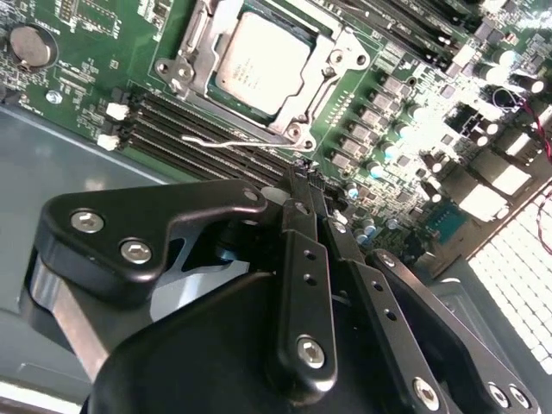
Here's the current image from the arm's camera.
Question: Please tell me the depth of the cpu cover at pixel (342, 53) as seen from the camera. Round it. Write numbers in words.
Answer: Eighteen centimetres.

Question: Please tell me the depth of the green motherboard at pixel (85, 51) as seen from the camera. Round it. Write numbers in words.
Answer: Nineteen centimetres.

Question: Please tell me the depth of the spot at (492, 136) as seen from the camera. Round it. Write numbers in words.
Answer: Twenty centimetres.

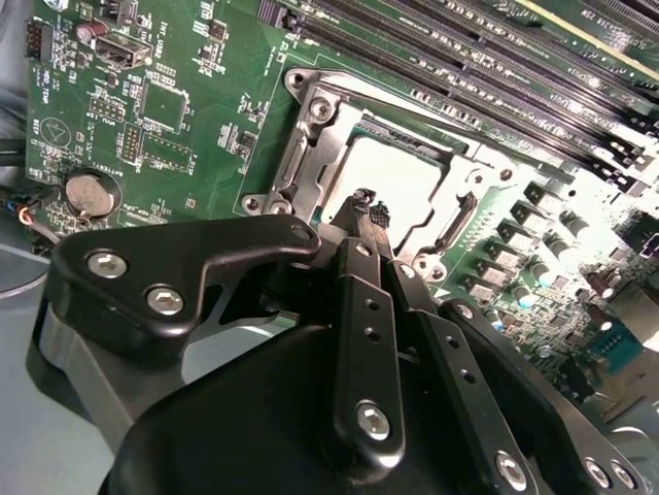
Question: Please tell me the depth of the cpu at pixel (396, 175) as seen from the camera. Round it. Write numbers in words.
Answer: Sixteen centimetres.

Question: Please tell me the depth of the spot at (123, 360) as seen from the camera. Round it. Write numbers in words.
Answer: Seven centimetres.

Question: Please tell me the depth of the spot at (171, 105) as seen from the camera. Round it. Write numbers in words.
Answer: Sixteen centimetres.

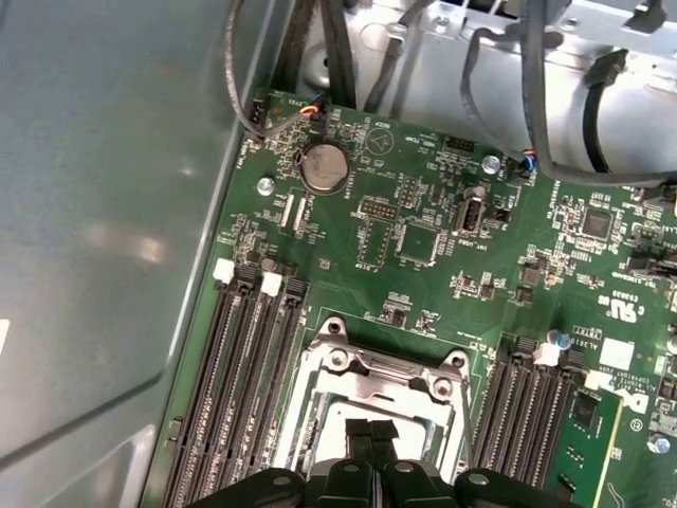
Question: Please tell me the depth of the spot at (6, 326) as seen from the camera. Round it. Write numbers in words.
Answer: Nine centimetres.

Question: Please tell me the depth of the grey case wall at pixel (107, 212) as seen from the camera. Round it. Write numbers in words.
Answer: Eleven centimetres.

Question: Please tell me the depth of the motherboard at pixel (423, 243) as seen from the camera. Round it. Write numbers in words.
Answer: Nineteen centimetres.

